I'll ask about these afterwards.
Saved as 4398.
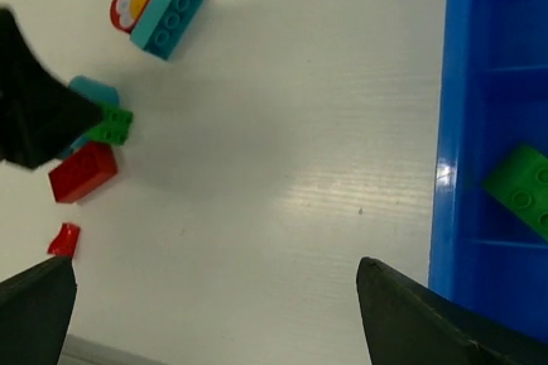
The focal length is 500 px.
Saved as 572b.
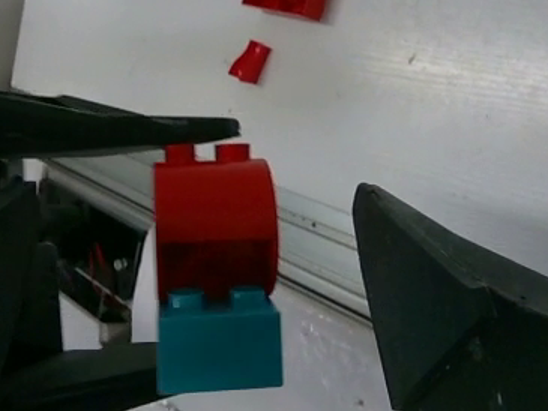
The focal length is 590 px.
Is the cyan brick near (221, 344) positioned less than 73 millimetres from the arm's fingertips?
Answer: Yes.
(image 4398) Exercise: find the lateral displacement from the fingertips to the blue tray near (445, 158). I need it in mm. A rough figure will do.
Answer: It's 99 millimetres right.
